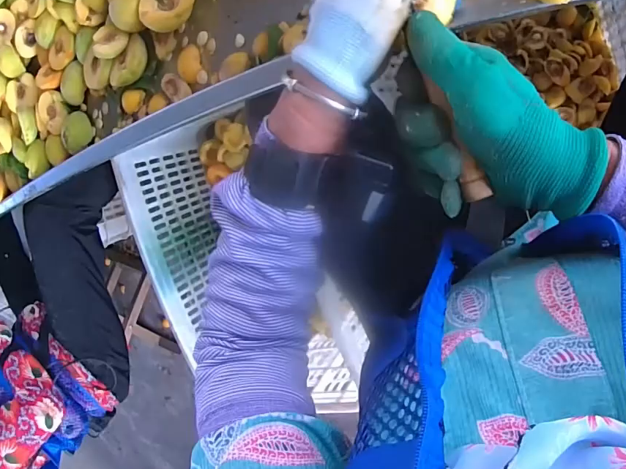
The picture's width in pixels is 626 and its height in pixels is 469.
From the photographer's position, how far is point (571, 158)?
0.646 feet

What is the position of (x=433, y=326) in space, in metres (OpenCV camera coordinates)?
(0.056, 0.045, 0.210)

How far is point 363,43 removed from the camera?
22.5cm

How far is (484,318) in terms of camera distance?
0.23 meters

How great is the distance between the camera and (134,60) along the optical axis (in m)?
0.46

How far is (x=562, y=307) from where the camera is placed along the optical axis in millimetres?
209

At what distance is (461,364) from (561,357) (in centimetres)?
5.1

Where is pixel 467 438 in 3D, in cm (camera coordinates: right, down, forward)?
(6.5, 10.0, 19.0)

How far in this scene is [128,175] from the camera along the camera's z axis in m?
0.75

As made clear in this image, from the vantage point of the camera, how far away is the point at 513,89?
199 mm

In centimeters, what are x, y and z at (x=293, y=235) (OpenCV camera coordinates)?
(-1.3, 0.0, 28.4)

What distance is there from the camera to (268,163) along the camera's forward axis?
0.27 metres

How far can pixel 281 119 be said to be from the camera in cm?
26.1
